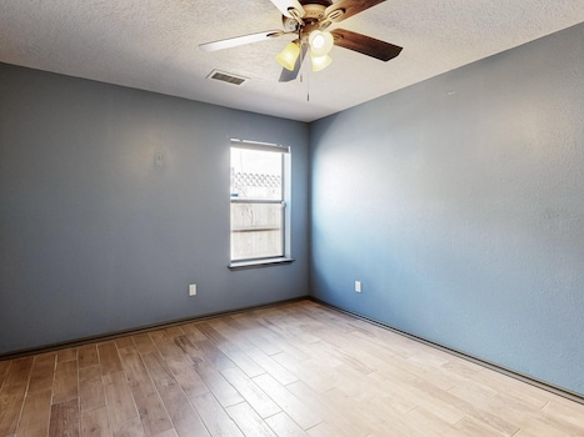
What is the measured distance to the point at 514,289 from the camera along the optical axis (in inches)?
102

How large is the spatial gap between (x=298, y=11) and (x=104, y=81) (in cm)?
213

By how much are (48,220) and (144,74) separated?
5.07 feet

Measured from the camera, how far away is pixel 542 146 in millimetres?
2453

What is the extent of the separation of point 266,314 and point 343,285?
3.21 ft

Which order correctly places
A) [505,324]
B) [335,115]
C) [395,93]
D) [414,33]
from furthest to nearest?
[335,115], [395,93], [505,324], [414,33]

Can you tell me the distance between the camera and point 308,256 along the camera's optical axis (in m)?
4.32

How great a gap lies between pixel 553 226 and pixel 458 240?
2.04 ft

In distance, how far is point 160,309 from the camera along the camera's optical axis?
9.99ft

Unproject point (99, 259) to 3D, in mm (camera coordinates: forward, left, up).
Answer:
(2677, 1829, -384)

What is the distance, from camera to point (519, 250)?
2570mm

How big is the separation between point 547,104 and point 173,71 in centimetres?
286

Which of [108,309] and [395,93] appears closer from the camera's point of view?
[108,309]

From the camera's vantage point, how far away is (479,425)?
2.00m

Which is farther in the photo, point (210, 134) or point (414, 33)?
point (210, 134)

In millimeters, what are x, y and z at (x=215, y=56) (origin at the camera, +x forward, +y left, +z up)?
(2328, 620, 1287)

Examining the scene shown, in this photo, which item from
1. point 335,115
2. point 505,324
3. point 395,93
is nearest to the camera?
point 505,324

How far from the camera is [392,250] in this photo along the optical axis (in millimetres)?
3369

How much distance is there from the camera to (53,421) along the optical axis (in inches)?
65.3

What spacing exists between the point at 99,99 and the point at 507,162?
351cm

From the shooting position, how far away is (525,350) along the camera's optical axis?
8.34 feet

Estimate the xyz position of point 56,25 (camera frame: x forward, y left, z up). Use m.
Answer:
(1.78, 1.55, 1.27)
